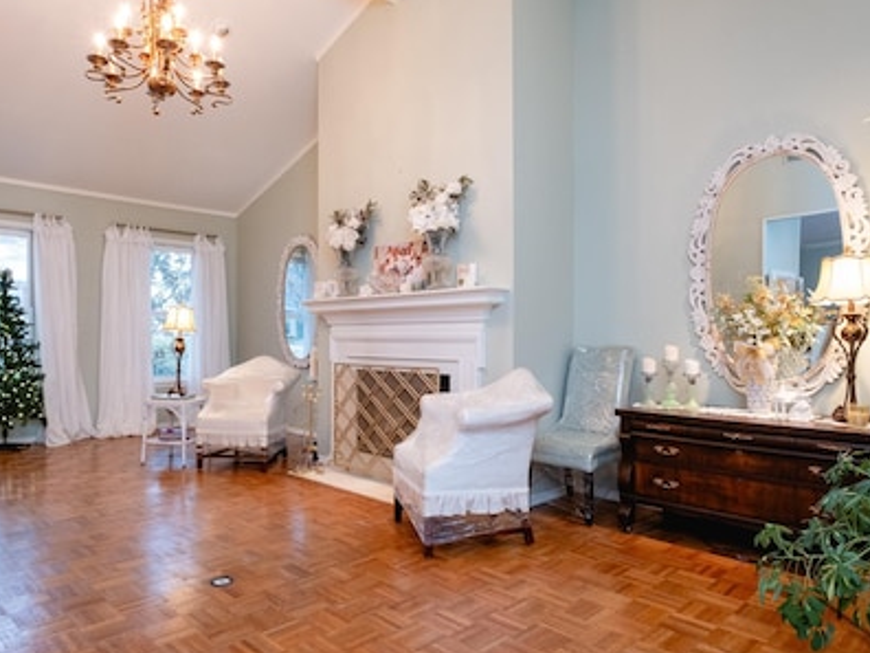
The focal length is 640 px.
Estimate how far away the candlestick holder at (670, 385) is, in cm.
410.2
